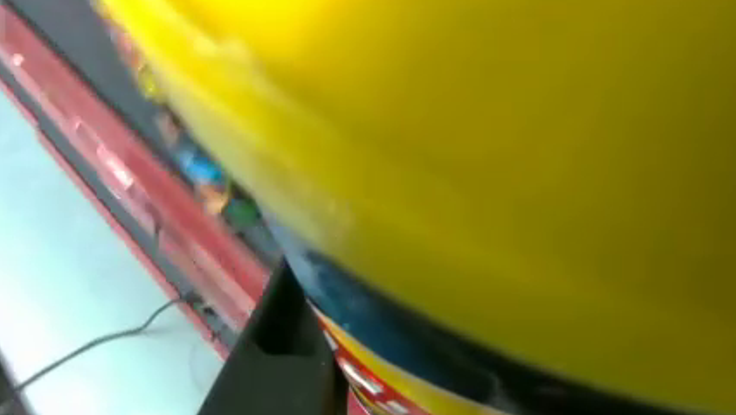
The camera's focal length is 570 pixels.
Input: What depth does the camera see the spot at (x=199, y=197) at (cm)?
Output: 40.8 centimetres
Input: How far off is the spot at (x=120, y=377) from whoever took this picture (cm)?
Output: 127.9 centimetres
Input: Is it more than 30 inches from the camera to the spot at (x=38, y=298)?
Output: Yes
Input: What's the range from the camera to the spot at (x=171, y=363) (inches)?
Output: 50.4 inches
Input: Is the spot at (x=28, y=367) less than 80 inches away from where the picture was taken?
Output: Yes
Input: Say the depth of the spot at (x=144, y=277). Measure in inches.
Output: 51.9 inches
